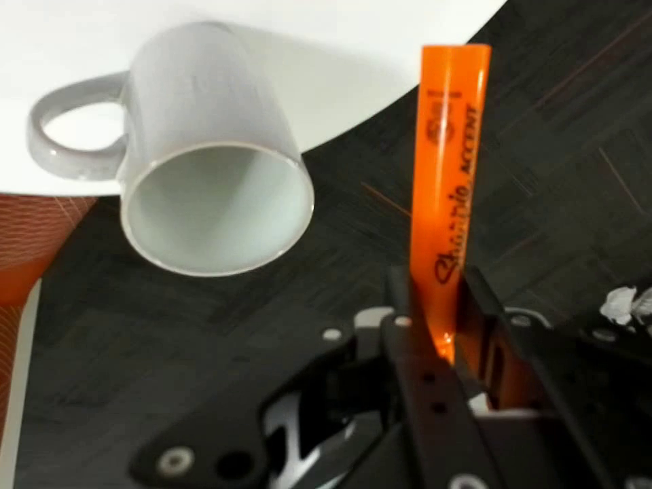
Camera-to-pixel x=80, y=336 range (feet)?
5.9

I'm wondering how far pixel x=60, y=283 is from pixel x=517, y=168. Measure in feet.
5.2

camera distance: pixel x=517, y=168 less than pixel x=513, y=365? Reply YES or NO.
NO

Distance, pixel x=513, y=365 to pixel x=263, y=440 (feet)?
0.2

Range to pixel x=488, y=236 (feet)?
6.7

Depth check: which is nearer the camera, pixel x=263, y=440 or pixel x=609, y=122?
pixel x=263, y=440

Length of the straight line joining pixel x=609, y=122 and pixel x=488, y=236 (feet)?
2.0

